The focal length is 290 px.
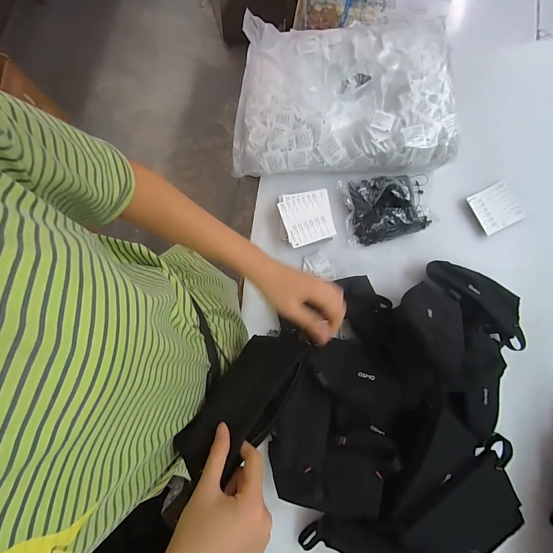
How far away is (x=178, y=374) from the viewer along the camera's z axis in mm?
277

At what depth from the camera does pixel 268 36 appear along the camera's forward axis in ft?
2.152

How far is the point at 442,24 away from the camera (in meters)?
0.634

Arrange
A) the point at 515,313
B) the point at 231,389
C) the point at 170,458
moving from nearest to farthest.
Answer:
the point at 170,458 < the point at 231,389 < the point at 515,313

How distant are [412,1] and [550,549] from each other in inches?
47.87

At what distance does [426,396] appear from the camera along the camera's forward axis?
0.450 meters

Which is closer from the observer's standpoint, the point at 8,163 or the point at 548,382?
the point at 8,163

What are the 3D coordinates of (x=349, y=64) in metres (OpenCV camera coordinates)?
(0.153, -0.443, 0.611)

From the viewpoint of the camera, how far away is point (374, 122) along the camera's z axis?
1.878 feet

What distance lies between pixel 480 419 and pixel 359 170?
1.678 ft

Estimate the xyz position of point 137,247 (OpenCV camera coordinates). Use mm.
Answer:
(-165, -34, 345)

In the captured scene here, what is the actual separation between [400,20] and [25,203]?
960 mm

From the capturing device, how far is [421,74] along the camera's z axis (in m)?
0.592

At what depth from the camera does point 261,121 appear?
606 millimetres

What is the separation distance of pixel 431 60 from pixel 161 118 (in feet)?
5.166

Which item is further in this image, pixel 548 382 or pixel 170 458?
pixel 548 382

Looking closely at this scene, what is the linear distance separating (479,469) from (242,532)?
0.415m

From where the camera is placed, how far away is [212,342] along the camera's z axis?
38.2cm

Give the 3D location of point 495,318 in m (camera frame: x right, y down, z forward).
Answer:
(0.413, 0.079, 0.551)

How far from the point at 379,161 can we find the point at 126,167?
480 millimetres

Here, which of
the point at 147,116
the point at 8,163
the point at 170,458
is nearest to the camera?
the point at 8,163

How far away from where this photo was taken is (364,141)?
0.574m

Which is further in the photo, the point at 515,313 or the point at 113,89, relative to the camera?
the point at 113,89
